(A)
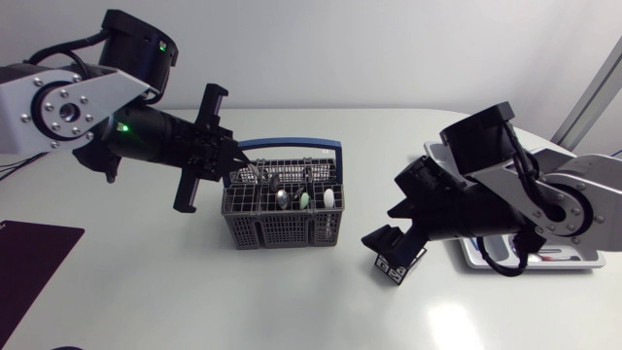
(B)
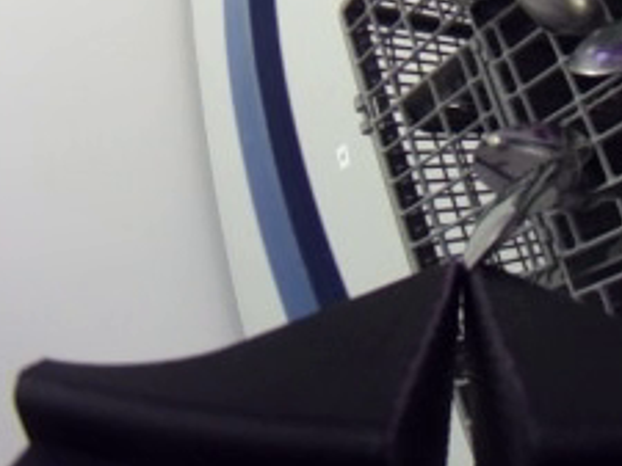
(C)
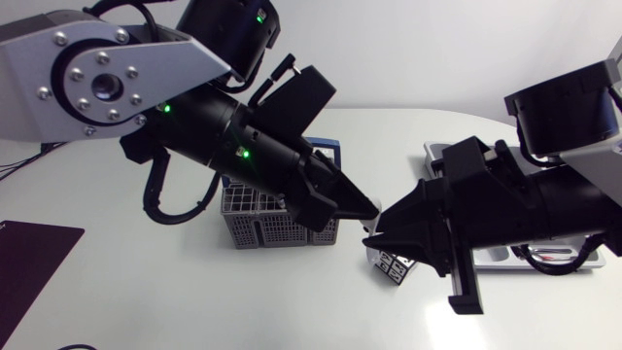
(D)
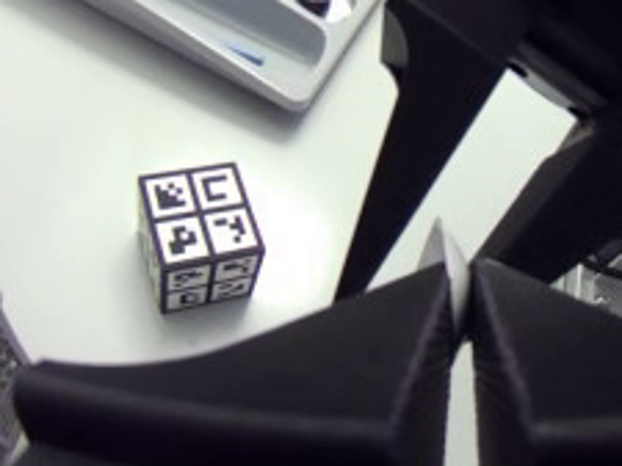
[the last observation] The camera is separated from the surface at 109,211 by 39.8 centimetres.
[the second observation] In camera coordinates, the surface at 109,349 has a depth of 64.4 centimetres.
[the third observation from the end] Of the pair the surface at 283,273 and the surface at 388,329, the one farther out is the surface at 283,273.
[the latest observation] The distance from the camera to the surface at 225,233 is 34.4 centimetres.
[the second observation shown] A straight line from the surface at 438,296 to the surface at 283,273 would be 6.6 centimetres long.
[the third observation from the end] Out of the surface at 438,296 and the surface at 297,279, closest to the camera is the surface at 438,296.
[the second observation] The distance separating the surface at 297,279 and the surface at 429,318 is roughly 7.0 centimetres.
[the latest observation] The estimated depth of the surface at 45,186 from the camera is 39.4 centimetres.
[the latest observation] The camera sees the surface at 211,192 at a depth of 35.4 centimetres.
